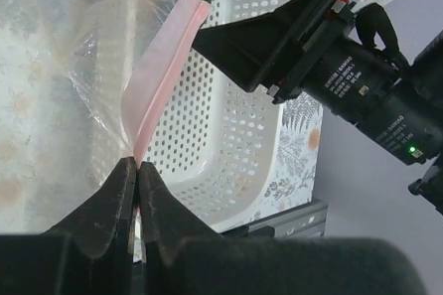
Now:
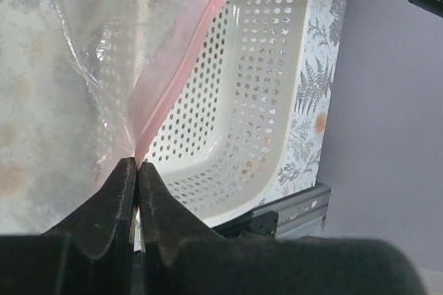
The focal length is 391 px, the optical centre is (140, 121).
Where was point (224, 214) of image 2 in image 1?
[218, 224]
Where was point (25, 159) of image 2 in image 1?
[24, 172]
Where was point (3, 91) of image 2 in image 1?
[4, 109]
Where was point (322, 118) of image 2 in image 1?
[315, 135]
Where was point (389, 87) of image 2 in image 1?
hidden
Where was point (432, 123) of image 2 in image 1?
hidden
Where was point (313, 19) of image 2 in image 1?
hidden
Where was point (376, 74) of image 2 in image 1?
hidden
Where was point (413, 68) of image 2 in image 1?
hidden
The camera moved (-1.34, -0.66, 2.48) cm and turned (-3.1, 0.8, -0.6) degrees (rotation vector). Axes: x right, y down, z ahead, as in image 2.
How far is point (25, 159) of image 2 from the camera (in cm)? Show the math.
Same point in image 1: (24, 172)
Lens distortion: small
Corrected for the turn = (24, 172) rotated by (3.1, -0.8, 0.6) degrees = (18, 150)
Shift in y = 150 - 159 = -9 px, too small to triangulate
Depth ≈ 34.3 cm
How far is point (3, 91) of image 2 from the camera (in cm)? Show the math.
Same point in image 1: (4, 109)
Lens distortion: small
Corrected for the turn = (4, 109) rotated by (3.1, -0.8, 0.6) degrees = (-2, 86)
Shift in x = -2 - 3 = -5 px, too small to triangulate
Depth ≈ 31.8 cm
